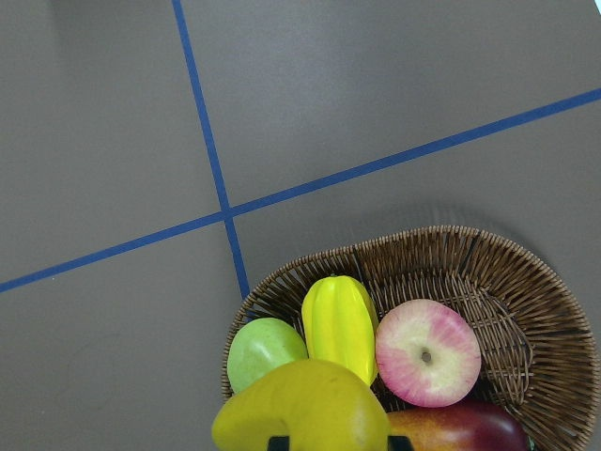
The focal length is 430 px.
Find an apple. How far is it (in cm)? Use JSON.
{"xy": [428, 359], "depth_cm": 32.8}
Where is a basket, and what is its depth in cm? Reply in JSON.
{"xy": [539, 373], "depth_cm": 36.2}
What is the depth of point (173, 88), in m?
0.496
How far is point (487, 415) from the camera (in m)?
0.332
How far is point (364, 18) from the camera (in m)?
0.453
